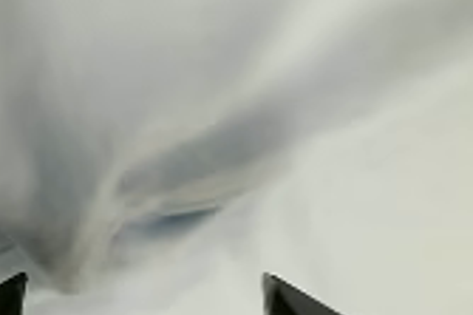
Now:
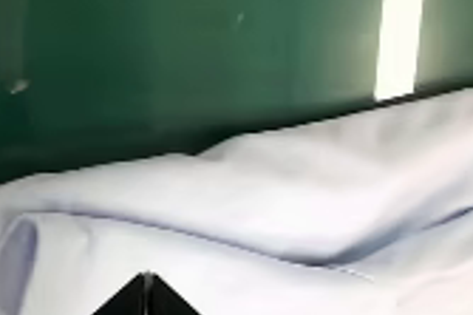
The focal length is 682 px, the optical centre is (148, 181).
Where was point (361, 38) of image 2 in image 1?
out of view
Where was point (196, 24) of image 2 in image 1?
out of view
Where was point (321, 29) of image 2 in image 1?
out of view
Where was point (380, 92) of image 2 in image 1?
out of view
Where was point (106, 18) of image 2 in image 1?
out of view
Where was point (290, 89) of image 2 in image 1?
out of view
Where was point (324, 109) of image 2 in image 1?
out of view
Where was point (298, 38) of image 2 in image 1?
out of view
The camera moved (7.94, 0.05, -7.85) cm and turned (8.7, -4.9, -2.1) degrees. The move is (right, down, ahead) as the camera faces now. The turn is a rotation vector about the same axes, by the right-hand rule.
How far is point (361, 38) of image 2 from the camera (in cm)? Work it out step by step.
Match in image 1: out of view, so can't triangulate
Estimated depth: about 31.9 cm
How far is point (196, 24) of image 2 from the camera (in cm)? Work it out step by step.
Match in image 1: out of view, so can't triangulate
Estimated depth: about 29.1 cm
